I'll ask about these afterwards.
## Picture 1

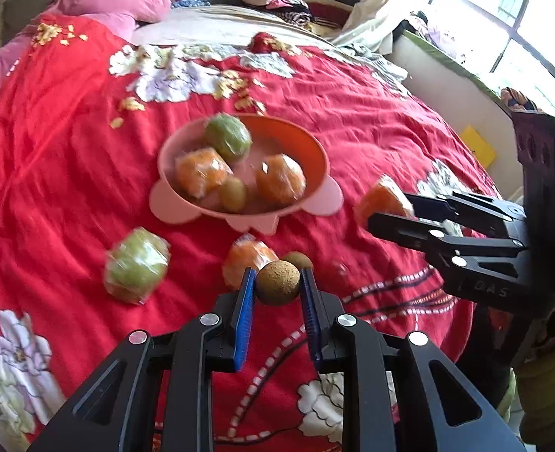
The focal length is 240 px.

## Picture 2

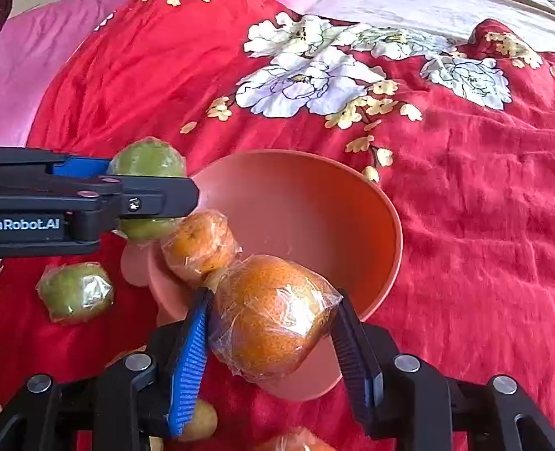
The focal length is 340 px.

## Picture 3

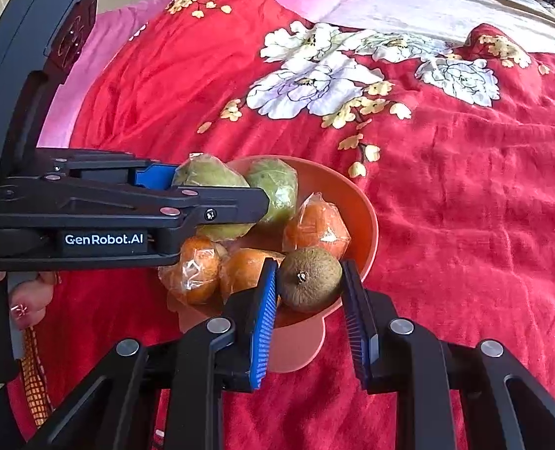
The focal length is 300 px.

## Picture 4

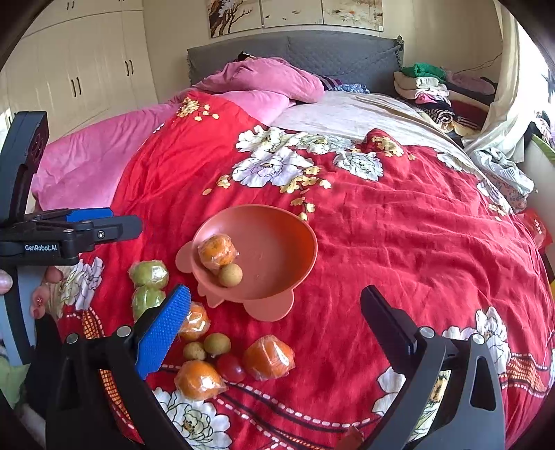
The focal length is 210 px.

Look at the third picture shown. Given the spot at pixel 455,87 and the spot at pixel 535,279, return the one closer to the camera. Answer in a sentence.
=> Looking at the spot at pixel 455,87 and the spot at pixel 535,279, what sits nearer the lens is the spot at pixel 535,279.
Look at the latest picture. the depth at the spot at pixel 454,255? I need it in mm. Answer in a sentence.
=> The camera is separated from the spot at pixel 454,255 by 199 millimetres.
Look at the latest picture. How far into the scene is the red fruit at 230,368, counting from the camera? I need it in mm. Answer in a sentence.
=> The camera sees the red fruit at 230,368 at a depth of 154 millimetres.
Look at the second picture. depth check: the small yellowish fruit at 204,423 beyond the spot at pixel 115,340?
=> No.
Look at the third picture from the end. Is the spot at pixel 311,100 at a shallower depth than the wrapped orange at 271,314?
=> No.
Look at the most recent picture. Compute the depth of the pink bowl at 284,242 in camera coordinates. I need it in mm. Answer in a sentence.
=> The pink bowl at 284,242 lies at roughly 259 millimetres from the camera.
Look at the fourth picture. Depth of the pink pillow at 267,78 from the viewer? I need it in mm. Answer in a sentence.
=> Judging by eye, the pink pillow at 267,78 is 744 millimetres from the camera.
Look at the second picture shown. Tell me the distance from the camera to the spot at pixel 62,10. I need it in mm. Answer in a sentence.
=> The distance between the lens and the spot at pixel 62,10 is 346 millimetres.
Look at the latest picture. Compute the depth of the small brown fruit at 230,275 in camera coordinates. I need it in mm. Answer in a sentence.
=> The distance from the camera to the small brown fruit at 230,275 comes out to 223 millimetres.
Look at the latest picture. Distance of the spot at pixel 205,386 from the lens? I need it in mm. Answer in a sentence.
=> The distance from the camera to the spot at pixel 205,386 comes out to 132 millimetres.
